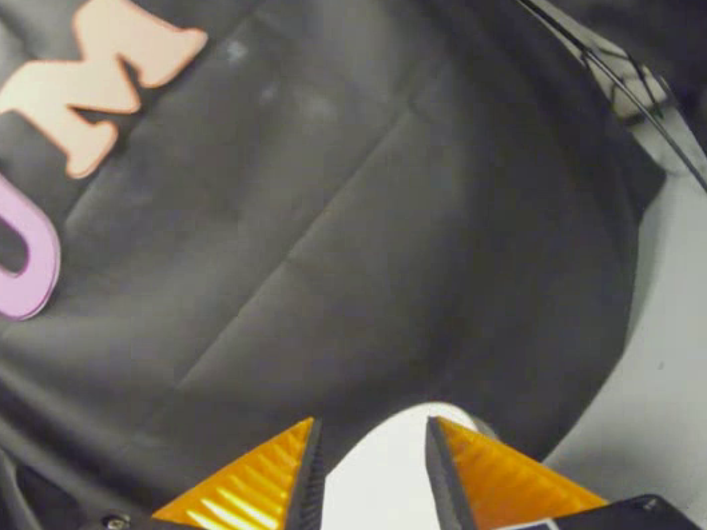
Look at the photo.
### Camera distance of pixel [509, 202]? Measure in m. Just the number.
0.653

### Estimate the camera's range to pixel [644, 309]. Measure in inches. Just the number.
23.6

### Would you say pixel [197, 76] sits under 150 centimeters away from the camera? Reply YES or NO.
YES

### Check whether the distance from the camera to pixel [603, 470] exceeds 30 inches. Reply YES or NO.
NO

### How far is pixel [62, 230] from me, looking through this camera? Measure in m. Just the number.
0.624

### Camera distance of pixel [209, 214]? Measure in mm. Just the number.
634

